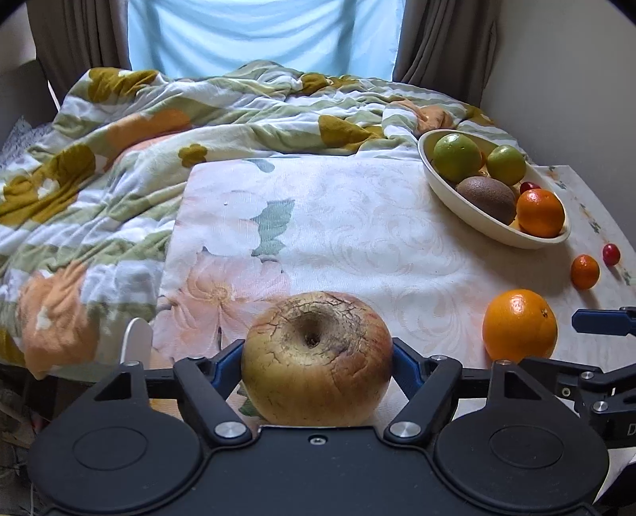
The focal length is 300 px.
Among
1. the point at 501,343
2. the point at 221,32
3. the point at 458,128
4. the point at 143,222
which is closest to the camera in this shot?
the point at 501,343

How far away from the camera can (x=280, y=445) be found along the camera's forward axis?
57 millimetres

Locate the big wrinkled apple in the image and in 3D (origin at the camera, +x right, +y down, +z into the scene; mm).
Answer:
(317,357), at (0, 30, 108)

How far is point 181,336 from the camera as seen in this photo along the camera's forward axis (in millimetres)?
167

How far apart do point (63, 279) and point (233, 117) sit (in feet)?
1.863

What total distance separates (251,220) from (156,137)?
595mm

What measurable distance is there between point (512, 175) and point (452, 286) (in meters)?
0.187

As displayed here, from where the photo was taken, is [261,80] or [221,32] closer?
[261,80]

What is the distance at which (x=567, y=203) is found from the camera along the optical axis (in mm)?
319

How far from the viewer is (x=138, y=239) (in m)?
0.446

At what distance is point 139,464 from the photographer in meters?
0.043

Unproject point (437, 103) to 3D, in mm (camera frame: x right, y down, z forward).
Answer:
(454, -664, 922)

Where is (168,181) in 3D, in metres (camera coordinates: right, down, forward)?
(-0.303, -0.195, 0.524)

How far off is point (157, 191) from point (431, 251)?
1.719 ft

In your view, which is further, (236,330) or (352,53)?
(352,53)

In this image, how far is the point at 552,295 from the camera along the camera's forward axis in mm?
212

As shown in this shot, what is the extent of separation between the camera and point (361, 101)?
32.61 inches

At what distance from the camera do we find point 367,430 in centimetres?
6.2
